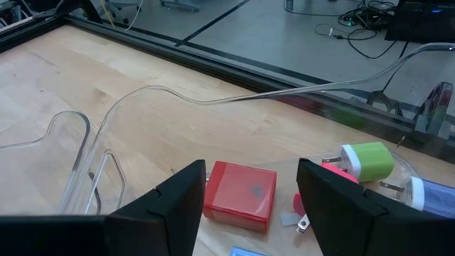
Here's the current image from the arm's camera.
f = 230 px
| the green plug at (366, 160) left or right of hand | right |
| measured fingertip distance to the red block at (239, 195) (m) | 0.082 |
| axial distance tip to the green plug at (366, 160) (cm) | 6.6 |
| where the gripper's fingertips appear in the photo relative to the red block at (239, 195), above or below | above |
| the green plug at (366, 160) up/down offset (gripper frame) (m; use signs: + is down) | 0.031 |
